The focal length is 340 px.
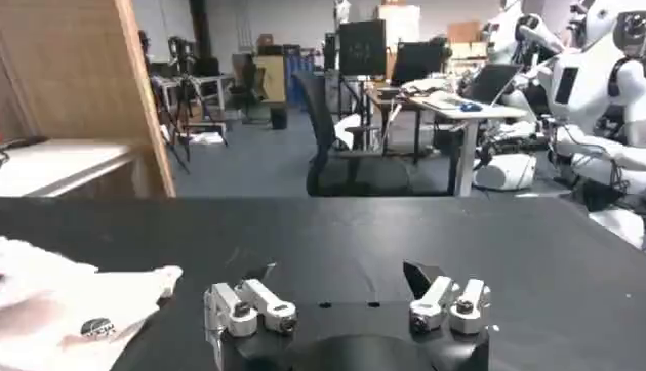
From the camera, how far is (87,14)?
1267 millimetres

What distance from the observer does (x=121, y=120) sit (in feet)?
4.569

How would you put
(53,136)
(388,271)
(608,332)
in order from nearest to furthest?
(608,332)
(388,271)
(53,136)

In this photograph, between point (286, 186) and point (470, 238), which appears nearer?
point (470, 238)

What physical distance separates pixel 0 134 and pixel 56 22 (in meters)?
0.563

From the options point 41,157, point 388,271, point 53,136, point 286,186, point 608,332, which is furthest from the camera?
point 286,186

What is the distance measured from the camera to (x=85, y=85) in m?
1.360

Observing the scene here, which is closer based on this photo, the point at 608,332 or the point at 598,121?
the point at 608,332

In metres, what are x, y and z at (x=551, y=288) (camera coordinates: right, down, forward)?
(0.268, 0.121, 0.384)

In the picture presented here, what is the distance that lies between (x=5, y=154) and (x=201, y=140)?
3.614 metres

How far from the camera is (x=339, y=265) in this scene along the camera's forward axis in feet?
1.461

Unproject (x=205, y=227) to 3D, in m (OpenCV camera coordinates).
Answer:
(-0.200, 0.071, 0.570)

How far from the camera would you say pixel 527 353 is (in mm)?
301

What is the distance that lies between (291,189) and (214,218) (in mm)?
2433

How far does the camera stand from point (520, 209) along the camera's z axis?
22.98 inches

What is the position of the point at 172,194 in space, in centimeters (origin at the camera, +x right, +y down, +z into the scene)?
(-56.8, 3.3, 126.6)

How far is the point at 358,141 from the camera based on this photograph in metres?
2.070

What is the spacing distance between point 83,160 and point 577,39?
6.856ft

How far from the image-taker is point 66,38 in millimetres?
1299

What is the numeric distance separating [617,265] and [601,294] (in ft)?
0.264

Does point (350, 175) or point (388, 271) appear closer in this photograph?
point (388, 271)

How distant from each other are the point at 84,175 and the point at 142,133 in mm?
427

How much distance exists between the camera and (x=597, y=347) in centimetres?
30.4
